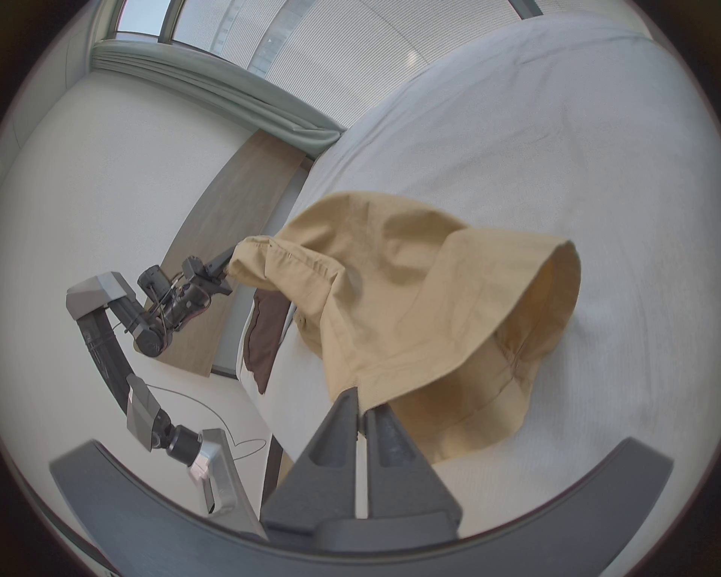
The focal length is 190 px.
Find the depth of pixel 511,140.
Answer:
165 mm
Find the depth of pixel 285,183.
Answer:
1105 mm
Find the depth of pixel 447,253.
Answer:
125 mm
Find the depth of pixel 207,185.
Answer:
847 mm
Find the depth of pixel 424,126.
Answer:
331 mm
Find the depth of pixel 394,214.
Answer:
162 mm
